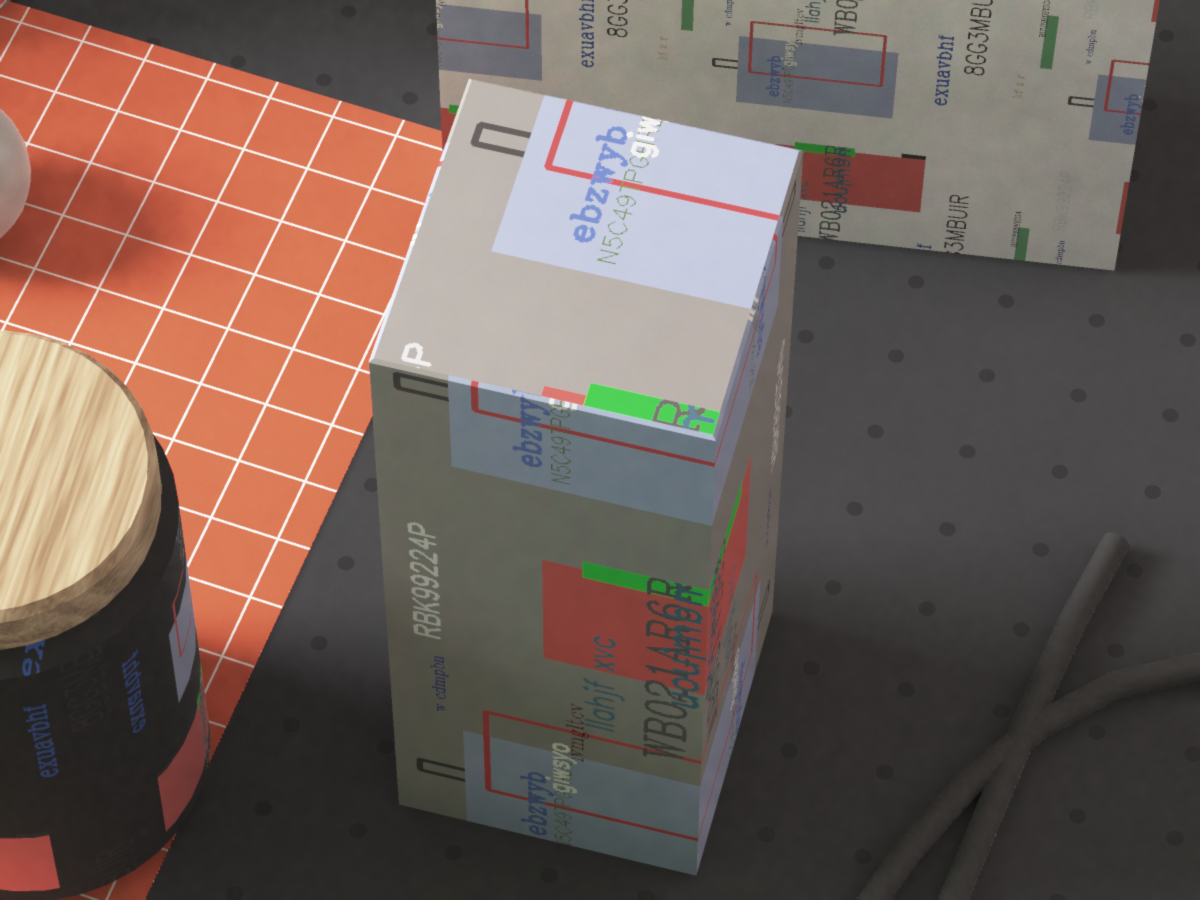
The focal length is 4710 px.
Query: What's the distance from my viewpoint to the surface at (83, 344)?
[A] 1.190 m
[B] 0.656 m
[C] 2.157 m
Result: A
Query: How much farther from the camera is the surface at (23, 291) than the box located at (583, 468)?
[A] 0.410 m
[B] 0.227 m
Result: B
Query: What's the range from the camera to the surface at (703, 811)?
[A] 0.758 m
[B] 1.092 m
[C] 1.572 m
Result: B
